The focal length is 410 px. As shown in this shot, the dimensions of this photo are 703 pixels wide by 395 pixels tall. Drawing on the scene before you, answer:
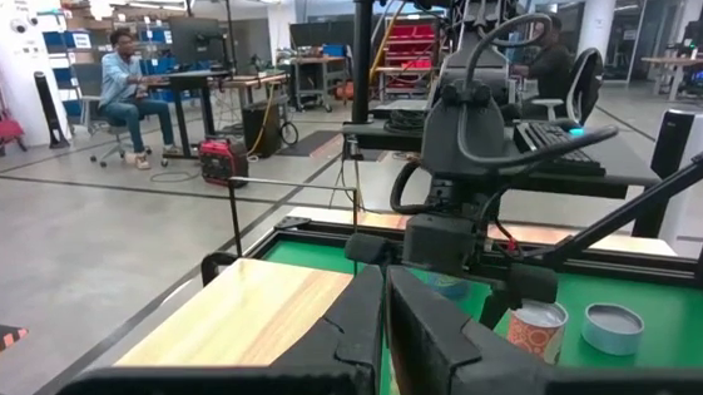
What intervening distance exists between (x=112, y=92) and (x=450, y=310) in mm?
5129

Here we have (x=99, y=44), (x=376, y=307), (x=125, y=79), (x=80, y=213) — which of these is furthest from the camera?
(x=99, y=44)

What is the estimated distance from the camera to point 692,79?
15.352ft

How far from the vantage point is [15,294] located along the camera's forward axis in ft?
7.178

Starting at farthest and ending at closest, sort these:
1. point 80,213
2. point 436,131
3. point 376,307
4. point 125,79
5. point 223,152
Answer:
point 125,79
point 223,152
point 80,213
point 436,131
point 376,307

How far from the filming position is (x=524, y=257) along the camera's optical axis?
0.682 meters

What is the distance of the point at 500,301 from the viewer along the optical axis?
1.086 ft

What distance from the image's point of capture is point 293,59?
5145 mm

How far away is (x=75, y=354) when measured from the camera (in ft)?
5.655

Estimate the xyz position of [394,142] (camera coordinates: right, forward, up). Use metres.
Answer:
(0.115, 1.109, 0.149)

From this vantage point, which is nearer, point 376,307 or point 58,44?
point 376,307

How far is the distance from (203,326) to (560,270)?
1.831 ft

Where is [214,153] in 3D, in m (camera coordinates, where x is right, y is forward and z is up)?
(-1.278, 3.794, 0.408)

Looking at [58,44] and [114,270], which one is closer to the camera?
[114,270]

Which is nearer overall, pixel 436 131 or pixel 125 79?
pixel 436 131

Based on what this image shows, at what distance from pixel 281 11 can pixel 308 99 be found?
1155 millimetres

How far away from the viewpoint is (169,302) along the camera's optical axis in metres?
2.085

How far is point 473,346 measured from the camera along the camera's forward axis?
0.063 m

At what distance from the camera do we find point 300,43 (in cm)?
525.8

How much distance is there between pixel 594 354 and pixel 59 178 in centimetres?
493.8

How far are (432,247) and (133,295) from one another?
2266 mm

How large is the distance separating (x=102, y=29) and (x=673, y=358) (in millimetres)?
6286

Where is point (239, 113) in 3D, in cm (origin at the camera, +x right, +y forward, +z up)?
(-141.6, 517.0, 106.2)
